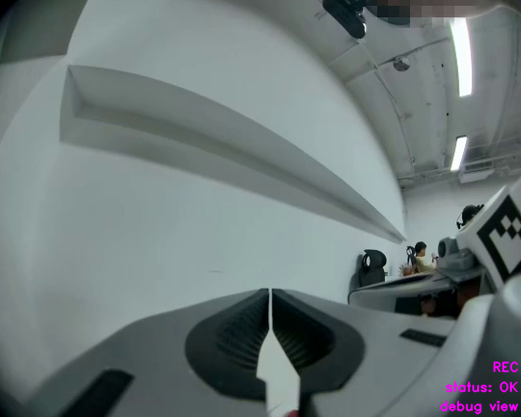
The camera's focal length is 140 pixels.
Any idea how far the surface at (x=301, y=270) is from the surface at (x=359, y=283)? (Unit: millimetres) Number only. 546
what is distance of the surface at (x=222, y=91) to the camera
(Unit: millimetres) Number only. 337
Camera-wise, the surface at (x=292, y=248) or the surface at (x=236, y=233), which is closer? surface at (x=236, y=233)
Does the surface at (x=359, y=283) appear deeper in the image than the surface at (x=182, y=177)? Yes
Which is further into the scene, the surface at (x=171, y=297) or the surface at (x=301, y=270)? surface at (x=301, y=270)
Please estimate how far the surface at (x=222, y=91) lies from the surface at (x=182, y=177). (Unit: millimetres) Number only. 264
